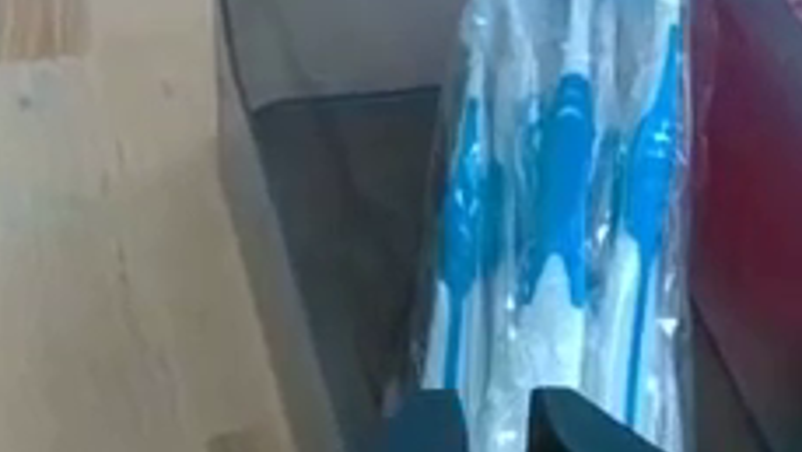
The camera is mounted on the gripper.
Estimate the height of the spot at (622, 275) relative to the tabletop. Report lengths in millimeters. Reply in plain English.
Its height is 61 mm.
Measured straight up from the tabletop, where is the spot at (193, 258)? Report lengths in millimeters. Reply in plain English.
Its height is 0 mm.
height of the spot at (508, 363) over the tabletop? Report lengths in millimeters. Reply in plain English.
It's 47 mm up.
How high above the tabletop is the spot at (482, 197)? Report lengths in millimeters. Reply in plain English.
It's 47 mm up.
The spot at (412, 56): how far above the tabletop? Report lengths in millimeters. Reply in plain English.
Its height is 16 mm.
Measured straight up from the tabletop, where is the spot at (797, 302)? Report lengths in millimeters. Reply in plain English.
Its height is 29 mm.
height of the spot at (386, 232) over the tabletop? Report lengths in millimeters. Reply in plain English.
Its height is 0 mm.
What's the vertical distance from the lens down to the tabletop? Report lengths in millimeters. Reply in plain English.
The camera is at 257 mm.
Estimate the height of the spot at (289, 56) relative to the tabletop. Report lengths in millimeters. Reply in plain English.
Its height is 18 mm.
